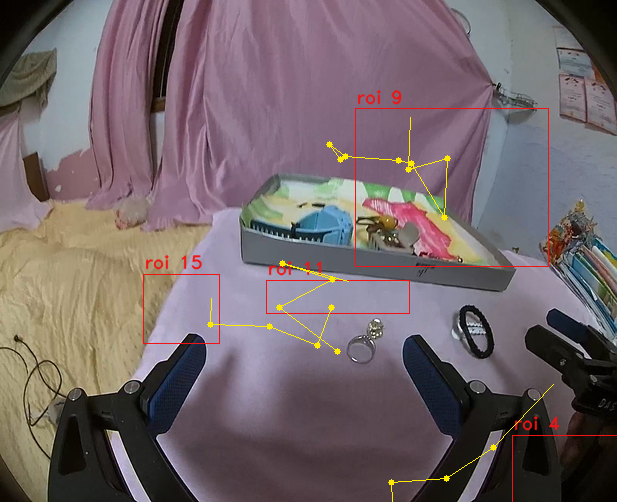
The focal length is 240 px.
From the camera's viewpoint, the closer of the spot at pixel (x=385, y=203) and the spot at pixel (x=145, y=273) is the spot at pixel (x=385, y=203).
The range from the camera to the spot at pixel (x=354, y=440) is 10.5cm.
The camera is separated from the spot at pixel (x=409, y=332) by 17.6cm.
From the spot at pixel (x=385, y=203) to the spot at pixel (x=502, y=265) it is 23.2cm.
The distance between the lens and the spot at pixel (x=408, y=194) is 41.5cm.
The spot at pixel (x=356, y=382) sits 13.7cm from the camera.
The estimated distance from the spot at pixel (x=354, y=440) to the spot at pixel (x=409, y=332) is 10.2cm.
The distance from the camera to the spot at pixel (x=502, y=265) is 25.2cm.
